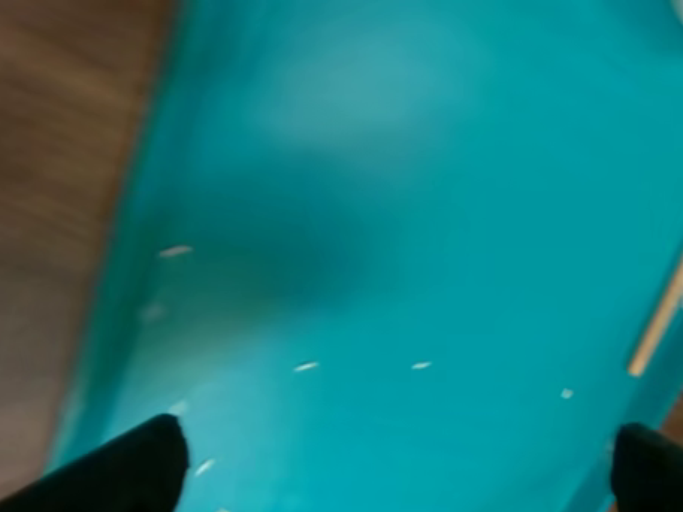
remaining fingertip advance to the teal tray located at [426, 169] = 127 millimetres
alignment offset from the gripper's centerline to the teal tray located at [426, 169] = 11 millimetres to the right, 21 millimetres up
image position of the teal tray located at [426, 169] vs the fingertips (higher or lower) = higher
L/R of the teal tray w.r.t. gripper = right
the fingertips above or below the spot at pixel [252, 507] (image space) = above
